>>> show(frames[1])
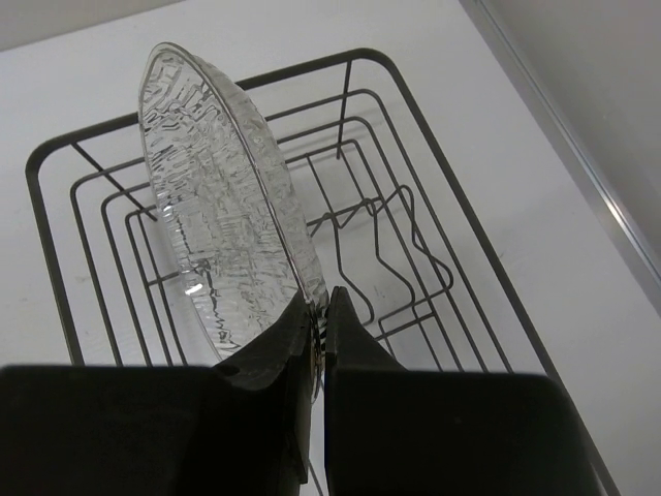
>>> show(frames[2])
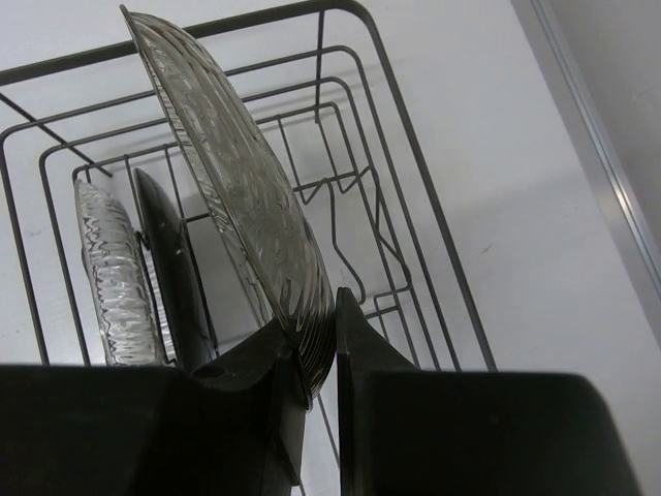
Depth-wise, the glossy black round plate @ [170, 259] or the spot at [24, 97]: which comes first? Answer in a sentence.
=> It's the glossy black round plate @ [170, 259].
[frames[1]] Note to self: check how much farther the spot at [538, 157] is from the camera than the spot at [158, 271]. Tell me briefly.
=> By about 2.6 inches.
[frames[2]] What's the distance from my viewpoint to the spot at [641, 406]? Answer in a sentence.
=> The depth is 13.1 inches.
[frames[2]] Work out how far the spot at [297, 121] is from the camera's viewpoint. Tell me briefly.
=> 13.5 inches from the camera.
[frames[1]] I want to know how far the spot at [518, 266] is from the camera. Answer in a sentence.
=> I'd estimate 14.8 inches.
